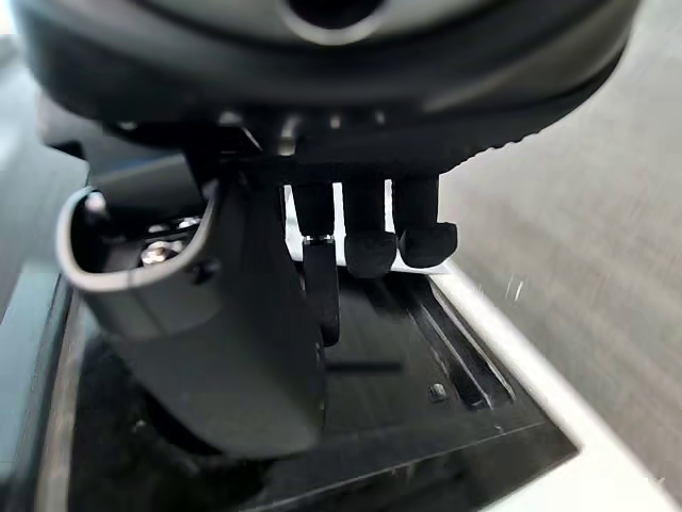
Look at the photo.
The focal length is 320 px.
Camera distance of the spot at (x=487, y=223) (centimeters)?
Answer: 63.4 centimeters or so.
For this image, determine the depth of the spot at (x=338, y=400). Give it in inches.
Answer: Estimated at 8.6 inches.
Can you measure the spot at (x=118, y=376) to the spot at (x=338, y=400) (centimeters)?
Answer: 13.4 centimeters
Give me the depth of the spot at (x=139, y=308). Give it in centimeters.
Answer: About 5.1 centimeters.
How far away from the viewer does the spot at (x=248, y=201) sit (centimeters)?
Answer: Approximately 6.8 centimeters.
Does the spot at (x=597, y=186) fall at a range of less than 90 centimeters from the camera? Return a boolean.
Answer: True
